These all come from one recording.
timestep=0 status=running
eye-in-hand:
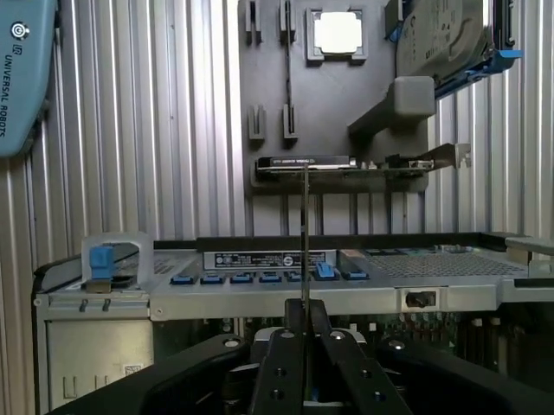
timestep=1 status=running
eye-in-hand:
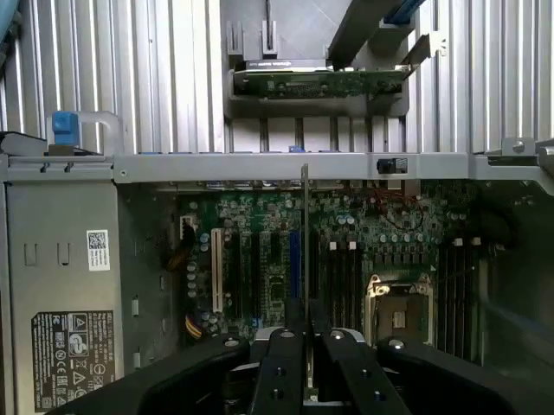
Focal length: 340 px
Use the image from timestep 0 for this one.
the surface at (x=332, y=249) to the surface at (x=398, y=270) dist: 11 cm
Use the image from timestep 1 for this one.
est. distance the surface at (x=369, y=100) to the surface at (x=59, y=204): 31 cm
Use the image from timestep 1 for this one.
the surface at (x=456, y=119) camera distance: 39 cm
